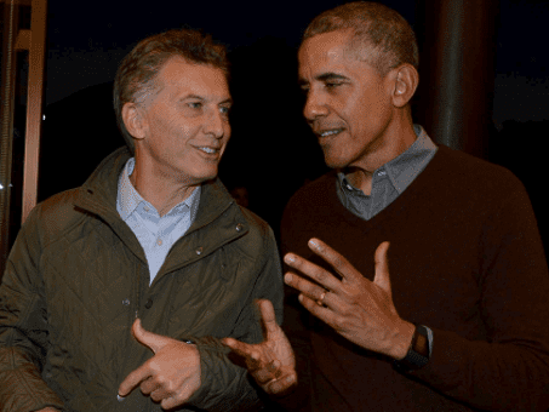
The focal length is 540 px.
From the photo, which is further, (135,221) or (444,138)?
(444,138)

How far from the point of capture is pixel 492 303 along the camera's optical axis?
1.41m

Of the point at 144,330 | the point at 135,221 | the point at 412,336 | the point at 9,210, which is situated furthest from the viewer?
the point at 9,210

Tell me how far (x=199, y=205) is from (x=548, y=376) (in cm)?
112

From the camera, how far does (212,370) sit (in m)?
1.48

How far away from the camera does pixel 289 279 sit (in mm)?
1176

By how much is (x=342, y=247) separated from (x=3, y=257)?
83.2 inches

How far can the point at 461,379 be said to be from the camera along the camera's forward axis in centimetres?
126

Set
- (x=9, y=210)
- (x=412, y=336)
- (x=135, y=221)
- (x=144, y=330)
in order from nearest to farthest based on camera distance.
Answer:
(x=412, y=336) → (x=144, y=330) → (x=135, y=221) → (x=9, y=210)

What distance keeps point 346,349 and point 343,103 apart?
76 centimetres

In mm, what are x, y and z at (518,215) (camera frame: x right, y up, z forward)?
(655, -24, 1435)

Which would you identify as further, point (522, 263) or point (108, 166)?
point (108, 166)

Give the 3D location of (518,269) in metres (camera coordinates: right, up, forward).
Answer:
(0.63, -0.16, 1.37)

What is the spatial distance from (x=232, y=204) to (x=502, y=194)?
831 millimetres

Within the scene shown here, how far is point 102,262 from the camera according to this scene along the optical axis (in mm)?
1624

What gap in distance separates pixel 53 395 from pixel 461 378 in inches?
41.3

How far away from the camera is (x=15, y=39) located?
290cm

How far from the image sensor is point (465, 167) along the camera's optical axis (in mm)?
1607

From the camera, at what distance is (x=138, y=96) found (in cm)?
182

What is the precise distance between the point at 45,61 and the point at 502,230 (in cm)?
246

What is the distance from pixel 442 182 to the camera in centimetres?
159

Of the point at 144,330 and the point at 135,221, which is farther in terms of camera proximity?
the point at 135,221

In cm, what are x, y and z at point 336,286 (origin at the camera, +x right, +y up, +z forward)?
(14, -18, 119)
